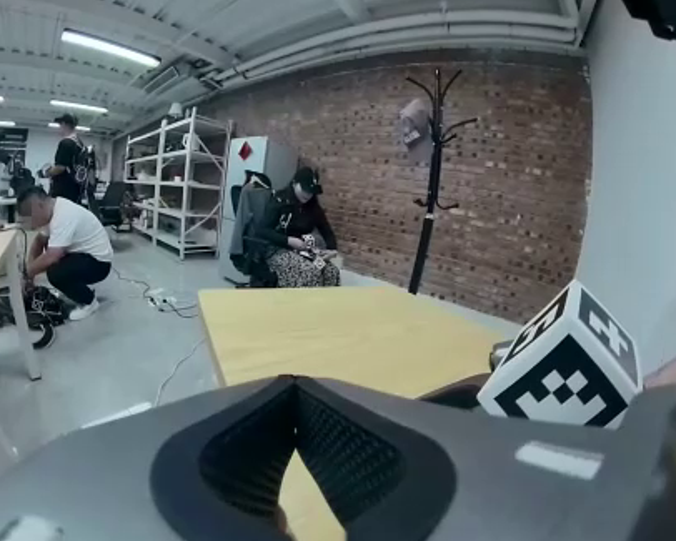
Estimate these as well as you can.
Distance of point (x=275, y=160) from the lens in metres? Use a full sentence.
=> The distance from the camera to point (x=275, y=160) is 2.19 metres.
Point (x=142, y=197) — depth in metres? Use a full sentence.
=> Point (x=142, y=197) sits 3.93 metres from the camera.
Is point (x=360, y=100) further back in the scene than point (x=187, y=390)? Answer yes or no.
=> yes
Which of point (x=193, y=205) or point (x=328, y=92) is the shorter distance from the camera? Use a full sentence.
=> In this photo, of point (x=193, y=205) and point (x=328, y=92), the one closer to the camera is point (x=328, y=92).
